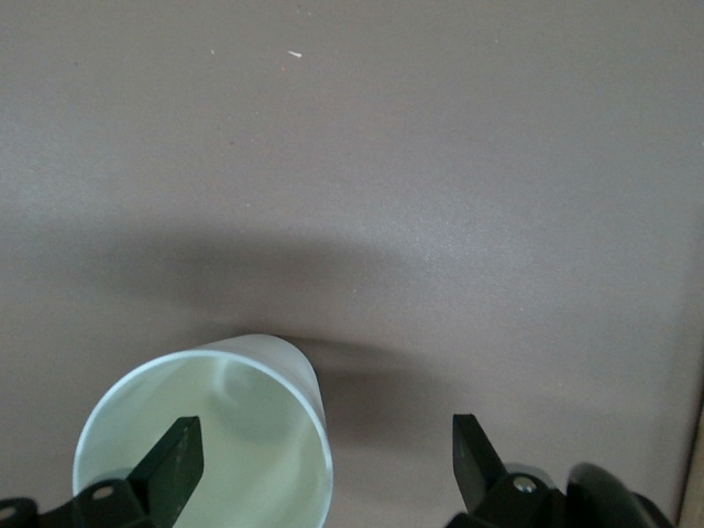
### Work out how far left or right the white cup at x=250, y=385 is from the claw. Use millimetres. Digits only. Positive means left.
39

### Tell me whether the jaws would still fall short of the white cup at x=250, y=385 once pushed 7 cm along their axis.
Nope

